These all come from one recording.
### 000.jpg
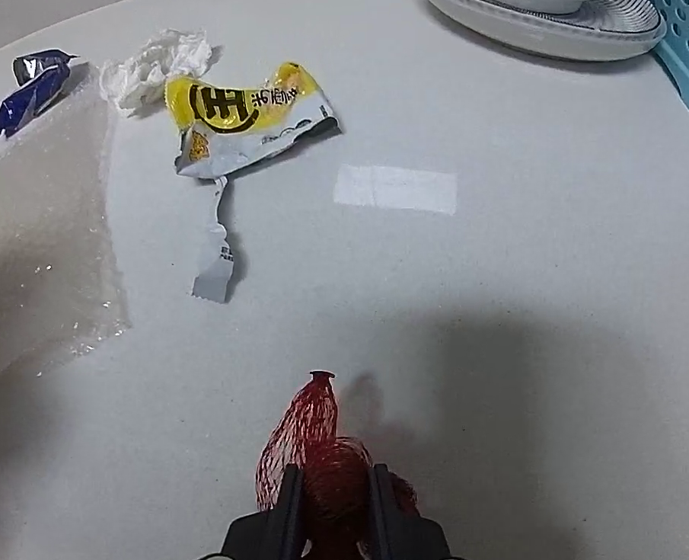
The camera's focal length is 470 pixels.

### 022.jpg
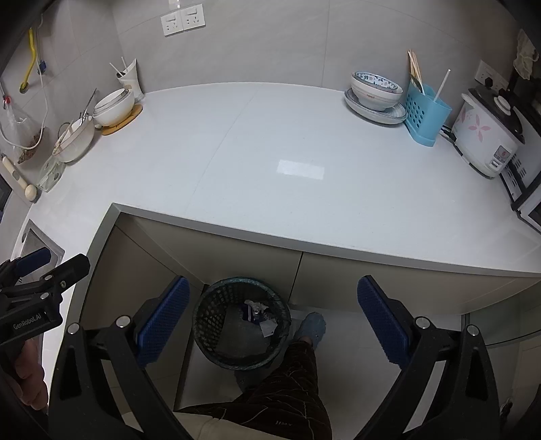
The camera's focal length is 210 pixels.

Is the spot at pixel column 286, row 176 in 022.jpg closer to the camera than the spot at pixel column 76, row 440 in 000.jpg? nope
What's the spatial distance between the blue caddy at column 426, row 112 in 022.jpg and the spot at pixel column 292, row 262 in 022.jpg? 496 millimetres
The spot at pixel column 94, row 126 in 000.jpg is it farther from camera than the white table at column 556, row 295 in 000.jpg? yep
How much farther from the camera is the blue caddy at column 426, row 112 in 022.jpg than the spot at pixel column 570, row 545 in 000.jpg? 231 millimetres
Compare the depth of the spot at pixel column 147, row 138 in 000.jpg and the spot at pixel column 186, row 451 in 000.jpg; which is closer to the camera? the spot at pixel column 186, row 451 in 000.jpg
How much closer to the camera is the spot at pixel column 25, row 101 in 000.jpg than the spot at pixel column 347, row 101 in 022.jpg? 168 millimetres
